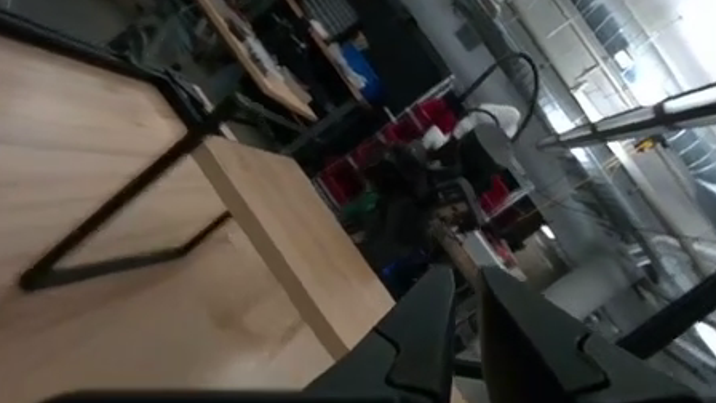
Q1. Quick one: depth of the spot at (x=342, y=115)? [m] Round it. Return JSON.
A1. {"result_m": 3.41}

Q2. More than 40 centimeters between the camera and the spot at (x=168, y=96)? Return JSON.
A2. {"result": true}

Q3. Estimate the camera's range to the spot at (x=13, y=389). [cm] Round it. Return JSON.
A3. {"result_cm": 30}

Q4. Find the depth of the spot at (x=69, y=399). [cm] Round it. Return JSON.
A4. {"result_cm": 4}

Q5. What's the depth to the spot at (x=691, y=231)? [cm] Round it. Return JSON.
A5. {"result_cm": 366}

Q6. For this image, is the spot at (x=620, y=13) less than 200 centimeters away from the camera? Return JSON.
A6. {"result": false}

